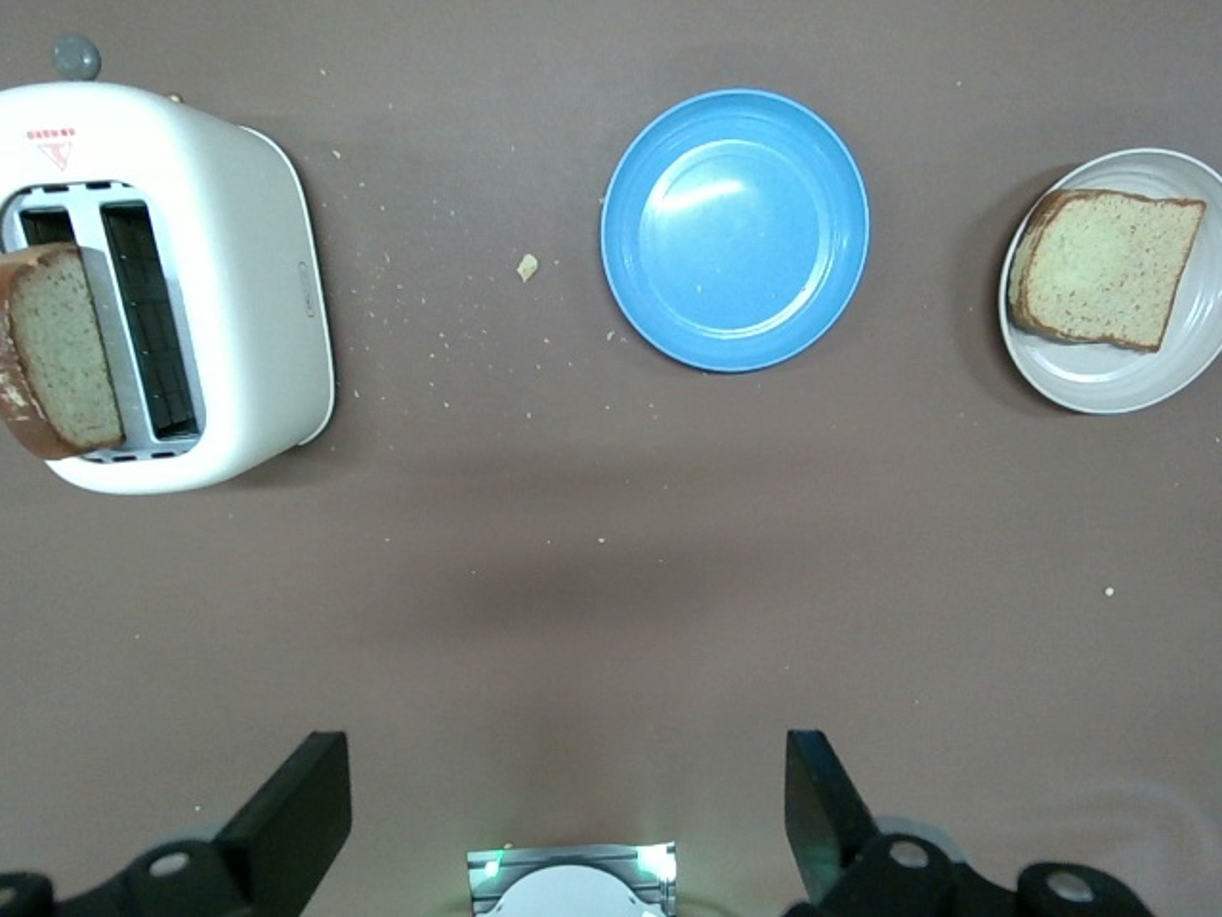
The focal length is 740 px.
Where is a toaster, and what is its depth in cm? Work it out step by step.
Position in the image: (180, 201)
Edges: (126, 86), (203, 485)
Size in the image = √((203 - 126)² + (485 - 86)²) = 406 px
Real size ≈ 21.5 cm
Distance = focal length × real size / size in the image = 740 × 21.5 / 406 = 39.2 cm
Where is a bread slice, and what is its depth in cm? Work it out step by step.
Position in the image: (58, 392)
Edges: (22, 252), (70, 456)
Size in the image = √((70 - 22)² + (456 - 252)²) = 210 px
Real size ≈ 10.2 cm
Distance = focal length × real size / size in the image = 740 × 10.2 / 210 = 35.9 cm
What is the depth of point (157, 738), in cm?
64.5
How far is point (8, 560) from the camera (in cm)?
59.8
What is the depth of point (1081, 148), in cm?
56.3
